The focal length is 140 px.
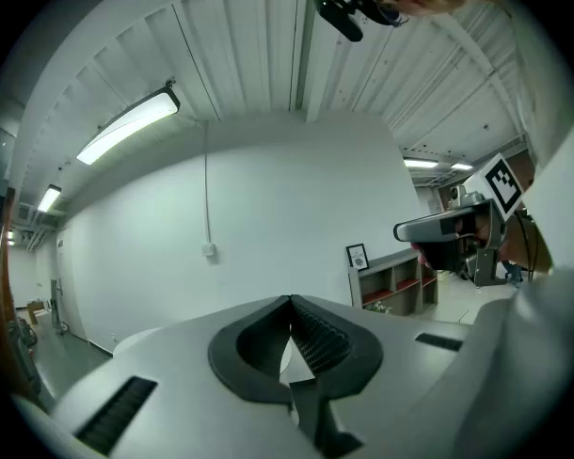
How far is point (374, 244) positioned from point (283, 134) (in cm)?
127.4

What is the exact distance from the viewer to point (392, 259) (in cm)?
105.8

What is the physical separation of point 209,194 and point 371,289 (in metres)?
1.55

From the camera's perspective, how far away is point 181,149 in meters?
1.12

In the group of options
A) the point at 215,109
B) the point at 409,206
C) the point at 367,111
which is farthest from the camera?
the point at 367,111

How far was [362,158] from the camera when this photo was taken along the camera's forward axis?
1.18m

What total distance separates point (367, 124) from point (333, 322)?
6.373 feet

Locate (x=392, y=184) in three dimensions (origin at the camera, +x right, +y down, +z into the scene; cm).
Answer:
(103.7, -44.1, 116.6)

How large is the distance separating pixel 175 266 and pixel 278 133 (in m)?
1.48

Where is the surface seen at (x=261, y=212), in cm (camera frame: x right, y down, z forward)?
(-19.7, -13.3, 106.6)

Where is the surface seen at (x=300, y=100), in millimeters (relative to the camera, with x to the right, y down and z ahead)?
(131, -1300, 1128)

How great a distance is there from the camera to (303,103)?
3.848 feet

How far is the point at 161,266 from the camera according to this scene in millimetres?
982

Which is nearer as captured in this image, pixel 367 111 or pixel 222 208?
pixel 222 208

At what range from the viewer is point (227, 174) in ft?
3.60

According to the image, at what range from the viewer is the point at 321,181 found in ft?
3.68

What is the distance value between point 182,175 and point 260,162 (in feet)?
2.41

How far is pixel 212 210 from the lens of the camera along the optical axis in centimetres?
105.3

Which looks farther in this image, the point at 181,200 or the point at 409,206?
the point at 409,206

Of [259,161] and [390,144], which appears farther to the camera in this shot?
[390,144]

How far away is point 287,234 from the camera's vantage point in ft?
3.45

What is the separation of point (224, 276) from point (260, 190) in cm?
72.2

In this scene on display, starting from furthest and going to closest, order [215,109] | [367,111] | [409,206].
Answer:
1. [367,111]
2. [409,206]
3. [215,109]
